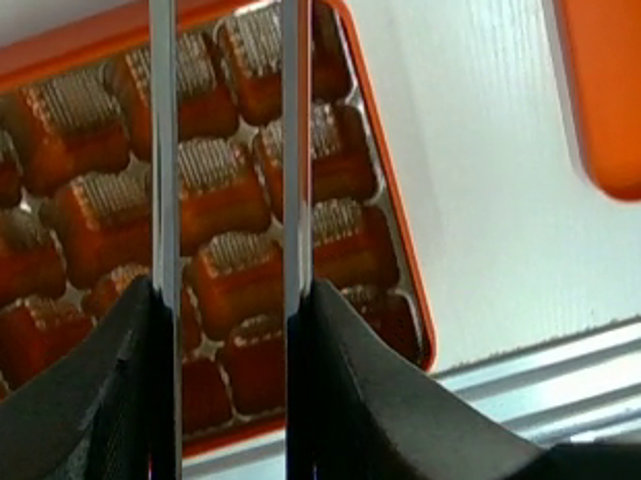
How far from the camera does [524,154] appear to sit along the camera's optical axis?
380 mm

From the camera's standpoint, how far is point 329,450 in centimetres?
9.8

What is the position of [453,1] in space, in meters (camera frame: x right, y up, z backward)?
(0.055, 0.100, -0.340)

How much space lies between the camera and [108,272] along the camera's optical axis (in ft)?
1.058

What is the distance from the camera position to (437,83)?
0.356 m

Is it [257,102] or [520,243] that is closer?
[257,102]

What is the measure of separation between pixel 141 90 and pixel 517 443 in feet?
0.848

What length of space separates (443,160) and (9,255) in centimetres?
19.8

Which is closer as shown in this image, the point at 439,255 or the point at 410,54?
the point at 410,54

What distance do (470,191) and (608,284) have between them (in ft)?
0.314

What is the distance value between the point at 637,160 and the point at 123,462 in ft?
1.162

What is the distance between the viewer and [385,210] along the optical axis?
12.57 inches

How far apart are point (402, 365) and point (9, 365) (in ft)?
0.896

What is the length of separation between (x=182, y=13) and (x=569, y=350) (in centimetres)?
27.8

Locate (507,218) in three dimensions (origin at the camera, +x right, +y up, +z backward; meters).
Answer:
(0.088, 0.011, -0.394)

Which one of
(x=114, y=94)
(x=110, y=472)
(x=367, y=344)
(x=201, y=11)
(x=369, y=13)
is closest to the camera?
(x=110, y=472)

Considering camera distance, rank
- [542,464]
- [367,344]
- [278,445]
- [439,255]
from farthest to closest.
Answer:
1. [278,445]
2. [439,255]
3. [367,344]
4. [542,464]

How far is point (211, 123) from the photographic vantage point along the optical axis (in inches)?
12.03

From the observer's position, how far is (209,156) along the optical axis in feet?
1.063

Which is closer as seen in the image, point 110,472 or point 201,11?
point 110,472

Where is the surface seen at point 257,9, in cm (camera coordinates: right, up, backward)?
(-2.4, 8.5, -29.5)

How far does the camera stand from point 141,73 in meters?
0.307

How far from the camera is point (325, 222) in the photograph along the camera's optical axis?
354mm
